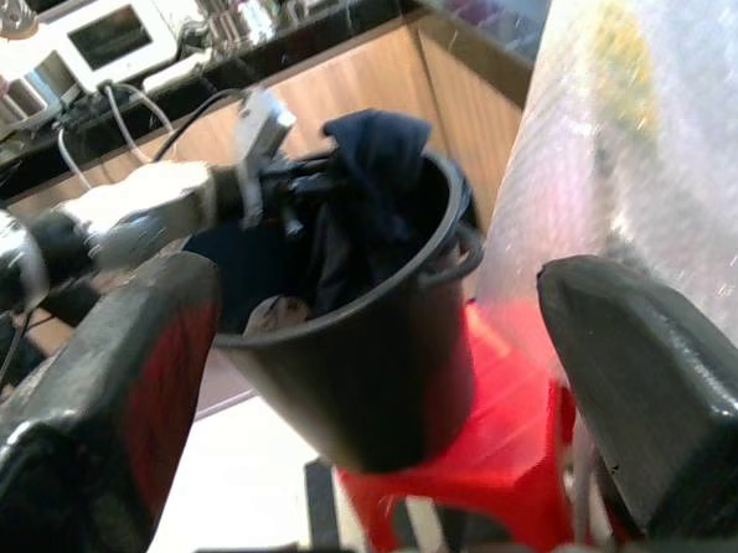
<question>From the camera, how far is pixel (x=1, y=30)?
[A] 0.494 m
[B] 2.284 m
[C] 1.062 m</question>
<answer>C</answer>
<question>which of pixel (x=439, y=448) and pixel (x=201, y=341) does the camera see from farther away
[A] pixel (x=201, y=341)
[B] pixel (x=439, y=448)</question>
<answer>B</answer>
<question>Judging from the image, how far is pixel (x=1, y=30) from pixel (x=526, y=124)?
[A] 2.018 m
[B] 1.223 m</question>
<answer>B</answer>
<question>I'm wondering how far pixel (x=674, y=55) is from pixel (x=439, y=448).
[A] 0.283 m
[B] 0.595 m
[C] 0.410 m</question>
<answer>C</answer>
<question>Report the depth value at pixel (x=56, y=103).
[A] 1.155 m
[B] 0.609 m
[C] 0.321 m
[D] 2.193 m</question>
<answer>A</answer>
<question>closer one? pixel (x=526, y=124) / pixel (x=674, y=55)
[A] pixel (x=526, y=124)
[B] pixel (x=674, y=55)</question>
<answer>B</answer>
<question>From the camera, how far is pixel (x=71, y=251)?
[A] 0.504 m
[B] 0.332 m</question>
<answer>B</answer>
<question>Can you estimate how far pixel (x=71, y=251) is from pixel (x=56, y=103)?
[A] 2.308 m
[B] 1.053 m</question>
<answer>B</answer>
